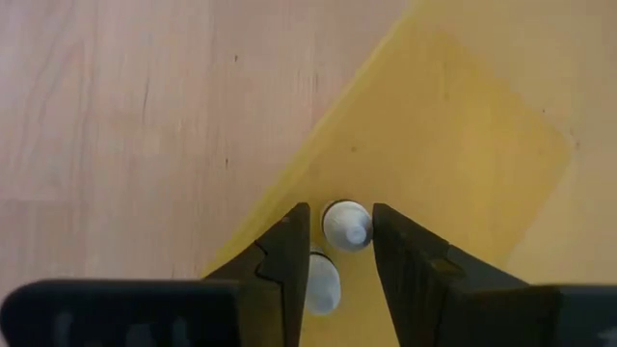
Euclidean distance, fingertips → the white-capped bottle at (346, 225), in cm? From the fingertips, the distance to the white-capped bottle at (346, 225) comes to 0.6 cm.
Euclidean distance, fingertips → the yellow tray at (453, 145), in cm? From the fingertips, the distance to the yellow tray at (453, 145) comes to 7.9 cm.
